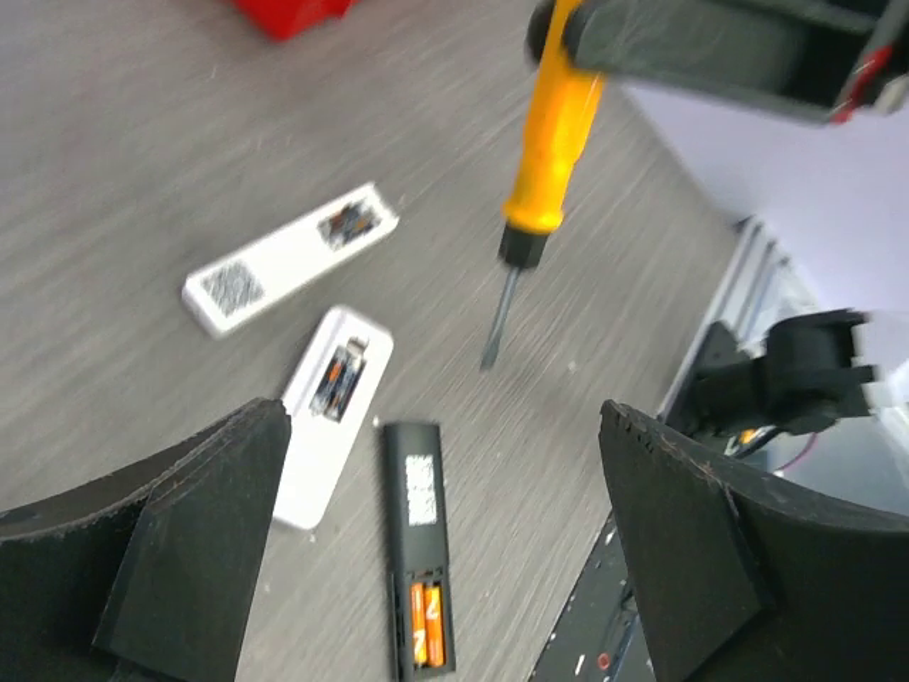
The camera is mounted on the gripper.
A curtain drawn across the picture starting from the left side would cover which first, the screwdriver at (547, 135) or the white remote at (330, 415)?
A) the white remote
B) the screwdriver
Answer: A
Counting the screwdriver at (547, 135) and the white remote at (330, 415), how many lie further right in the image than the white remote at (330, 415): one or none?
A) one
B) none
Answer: A
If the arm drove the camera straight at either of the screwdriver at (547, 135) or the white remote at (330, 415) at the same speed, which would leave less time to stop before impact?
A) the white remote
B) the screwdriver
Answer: B
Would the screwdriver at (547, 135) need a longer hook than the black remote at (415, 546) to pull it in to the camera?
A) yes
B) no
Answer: B
